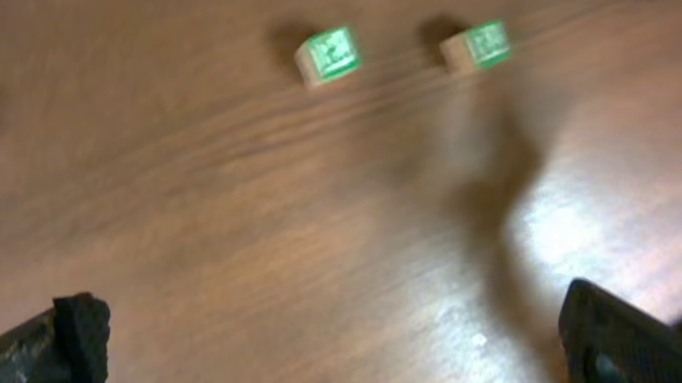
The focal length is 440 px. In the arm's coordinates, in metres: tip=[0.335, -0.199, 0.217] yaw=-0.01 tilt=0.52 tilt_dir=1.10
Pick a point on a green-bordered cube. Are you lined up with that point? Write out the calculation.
Green-bordered cube: pixel (327, 55)
Going straight down, the gripper lands at: (242, 209)
Error right in the image ≈ 0.054 m
Error up in the image ≈ 0.108 m
Image right, in the arm's axes = (cos(yaw), sin(yaw)) = (cos(-0.01), sin(-0.01)) = (1.000, -0.010)
Image up, in the arm's axes = (-sin(yaw), cos(yaw)) = (0.010, 1.000)
Move = error right · image right + error up · image up = 0.054 · (1.000, -0.010) + 0.108 · (0.010, 1.000) = (0.055, 0.107) m
Goal = tip + move = (0.335, -0.199) + (0.055, 0.107) = (0.390, -0.092) m
Length of the move = √(0.055² + 0.107²) = 0.120 m
Lined up (within 0.02 m)? 0.120 ≥ 0.02, so no
